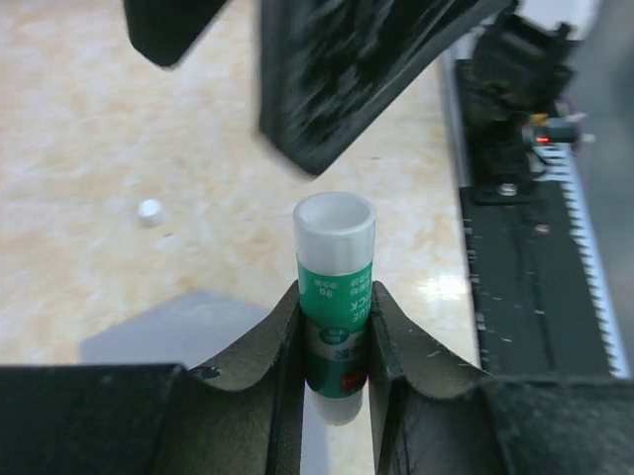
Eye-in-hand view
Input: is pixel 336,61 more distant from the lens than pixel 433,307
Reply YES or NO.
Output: NO
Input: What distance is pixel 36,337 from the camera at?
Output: 0.412 m
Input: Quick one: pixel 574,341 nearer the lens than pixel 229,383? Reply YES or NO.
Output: NO
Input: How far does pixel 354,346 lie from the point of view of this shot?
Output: 0.117 m
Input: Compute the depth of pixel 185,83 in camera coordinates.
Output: 0.532 m
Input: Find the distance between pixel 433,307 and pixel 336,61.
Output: 0.376 m
